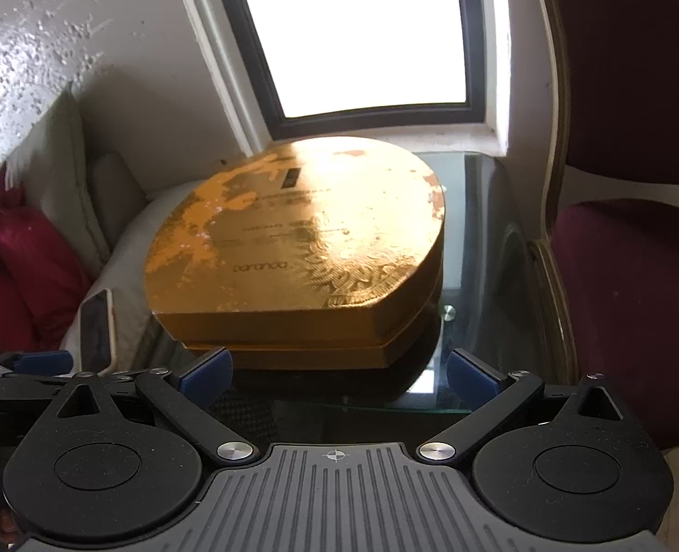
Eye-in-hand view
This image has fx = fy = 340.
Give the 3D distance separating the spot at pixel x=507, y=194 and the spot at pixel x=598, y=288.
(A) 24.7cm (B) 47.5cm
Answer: A
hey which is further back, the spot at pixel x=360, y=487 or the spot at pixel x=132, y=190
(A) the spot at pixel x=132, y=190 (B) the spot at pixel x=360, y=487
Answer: A
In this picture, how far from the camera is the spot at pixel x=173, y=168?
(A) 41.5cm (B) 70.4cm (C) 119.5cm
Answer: B
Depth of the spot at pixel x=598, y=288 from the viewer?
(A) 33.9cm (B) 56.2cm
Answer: A
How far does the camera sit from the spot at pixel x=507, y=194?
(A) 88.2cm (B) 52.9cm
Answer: B
